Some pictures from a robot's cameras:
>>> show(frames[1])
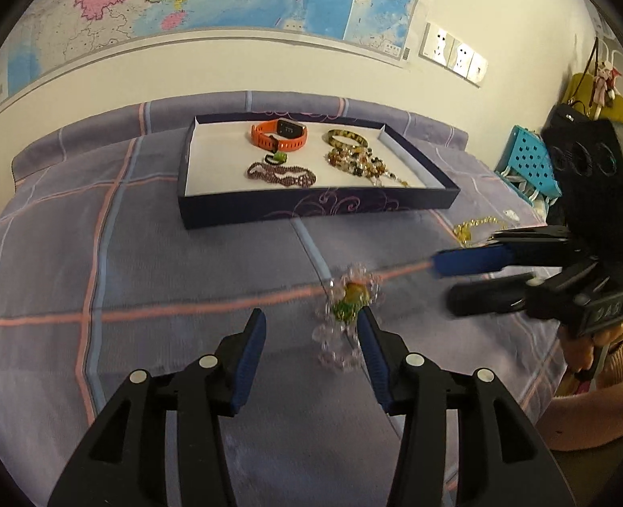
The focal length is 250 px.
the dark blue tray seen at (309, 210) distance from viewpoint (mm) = 202
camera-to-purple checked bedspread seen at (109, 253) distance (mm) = 140
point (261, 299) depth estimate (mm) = 149
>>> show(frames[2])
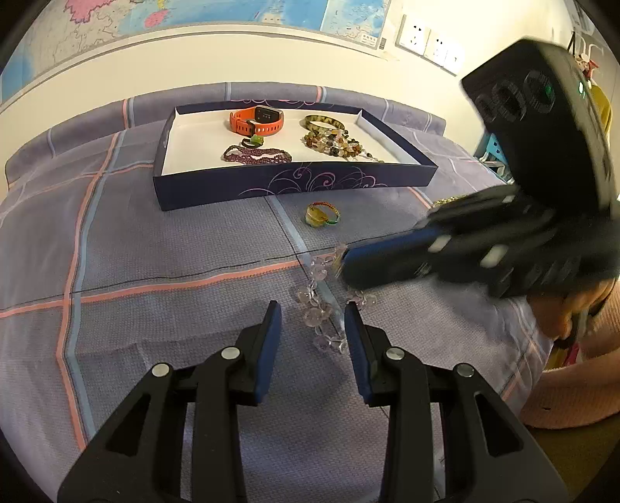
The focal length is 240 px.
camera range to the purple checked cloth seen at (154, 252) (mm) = 132
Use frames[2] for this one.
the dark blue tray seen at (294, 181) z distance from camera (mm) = 191
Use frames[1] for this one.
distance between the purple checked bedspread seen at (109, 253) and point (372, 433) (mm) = 212
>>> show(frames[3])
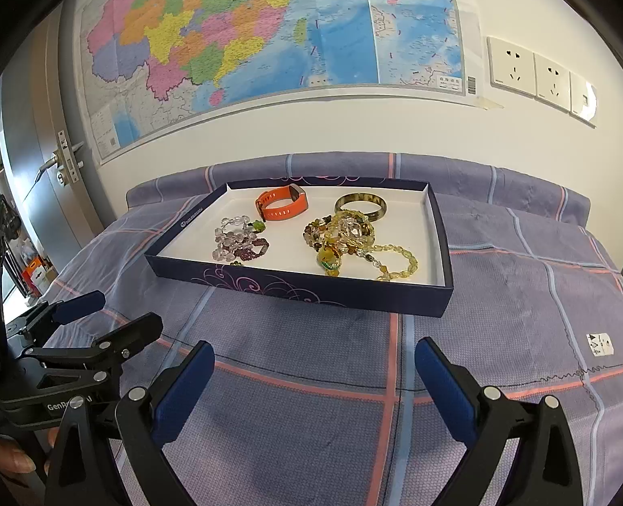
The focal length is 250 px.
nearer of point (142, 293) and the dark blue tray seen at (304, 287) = dark blue tray seen at (304, 287)
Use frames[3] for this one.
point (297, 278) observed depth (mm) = 175
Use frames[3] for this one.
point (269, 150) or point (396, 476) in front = point (396, 476)
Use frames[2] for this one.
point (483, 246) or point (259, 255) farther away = point (259, 255)
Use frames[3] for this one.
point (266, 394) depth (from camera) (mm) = 132
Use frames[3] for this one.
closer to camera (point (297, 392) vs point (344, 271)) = point (297, 392)
